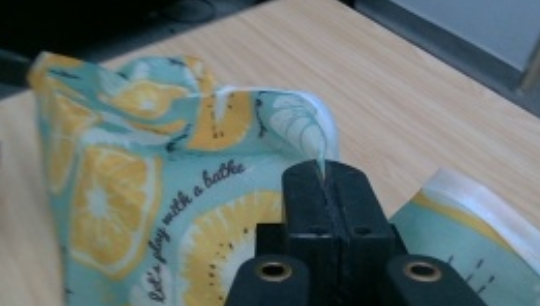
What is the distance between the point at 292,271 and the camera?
0.07m

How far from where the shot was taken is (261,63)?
52.8 centimetres

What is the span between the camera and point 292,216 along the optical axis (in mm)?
85

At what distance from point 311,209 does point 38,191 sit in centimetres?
36.9

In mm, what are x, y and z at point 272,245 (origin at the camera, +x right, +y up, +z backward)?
(0, -18, -90)

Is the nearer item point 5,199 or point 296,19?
point 5,199

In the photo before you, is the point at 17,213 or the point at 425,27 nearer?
the point at 17,213

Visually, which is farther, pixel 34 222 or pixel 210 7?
pixel 210 7

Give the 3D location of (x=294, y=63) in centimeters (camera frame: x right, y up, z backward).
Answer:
(2.9, 10.5, -52.9)

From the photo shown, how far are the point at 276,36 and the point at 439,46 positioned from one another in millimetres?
1210

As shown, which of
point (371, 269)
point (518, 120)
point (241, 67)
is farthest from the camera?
point (241, 67)

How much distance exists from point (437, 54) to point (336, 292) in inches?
65.38

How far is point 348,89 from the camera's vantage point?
49.4 centimetres

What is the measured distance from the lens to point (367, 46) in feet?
1.82

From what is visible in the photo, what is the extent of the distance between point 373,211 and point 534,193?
376 mm

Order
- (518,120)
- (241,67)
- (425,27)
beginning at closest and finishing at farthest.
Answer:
(518,120) < (241,67) < (425,27)

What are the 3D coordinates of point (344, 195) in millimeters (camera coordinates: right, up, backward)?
(15, -9, -92)

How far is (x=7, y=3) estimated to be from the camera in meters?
1.21

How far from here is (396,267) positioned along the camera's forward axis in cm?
7.0

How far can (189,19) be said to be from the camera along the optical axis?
1594 mm

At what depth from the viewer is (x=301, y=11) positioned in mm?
614

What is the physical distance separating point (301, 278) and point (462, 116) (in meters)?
0.45

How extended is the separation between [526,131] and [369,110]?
160 mm
